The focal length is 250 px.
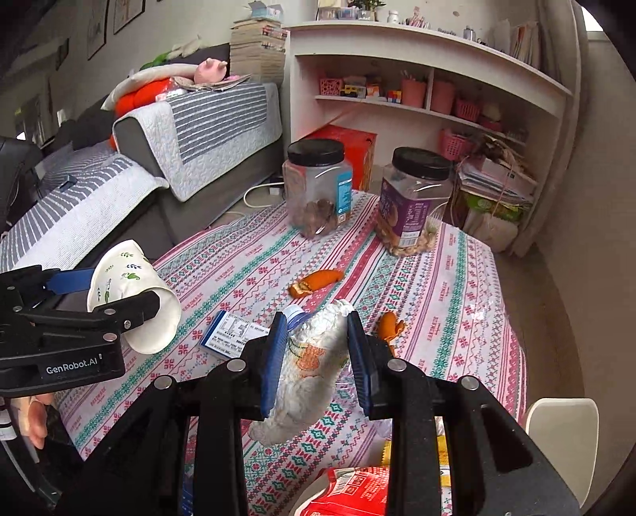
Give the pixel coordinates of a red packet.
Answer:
(349,492)

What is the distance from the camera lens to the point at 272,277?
366 millimetres

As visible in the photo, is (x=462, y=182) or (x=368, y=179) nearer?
(x=462, y=182)

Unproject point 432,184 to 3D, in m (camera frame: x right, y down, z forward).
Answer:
(0.165, -0.108, 0.316)

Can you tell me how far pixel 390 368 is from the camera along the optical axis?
0.076 meters

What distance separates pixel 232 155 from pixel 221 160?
2.48 inches

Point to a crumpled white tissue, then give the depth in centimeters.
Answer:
(310, 369), 11.2 centimeters

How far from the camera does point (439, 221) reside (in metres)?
0.375

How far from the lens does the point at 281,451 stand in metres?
0.188

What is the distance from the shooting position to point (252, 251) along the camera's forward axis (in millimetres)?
418

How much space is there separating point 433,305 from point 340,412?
20.2 cm

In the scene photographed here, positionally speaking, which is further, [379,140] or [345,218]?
[379,140]

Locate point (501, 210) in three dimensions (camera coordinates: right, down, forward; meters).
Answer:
(0.677, -0.181, 0.710)

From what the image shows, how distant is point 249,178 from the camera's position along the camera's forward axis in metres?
1.012

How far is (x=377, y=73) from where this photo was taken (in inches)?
33.28

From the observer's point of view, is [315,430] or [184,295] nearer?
[315,430]

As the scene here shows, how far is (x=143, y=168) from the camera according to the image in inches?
20.28

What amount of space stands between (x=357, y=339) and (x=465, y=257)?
390 mm

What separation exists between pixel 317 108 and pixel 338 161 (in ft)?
2.605
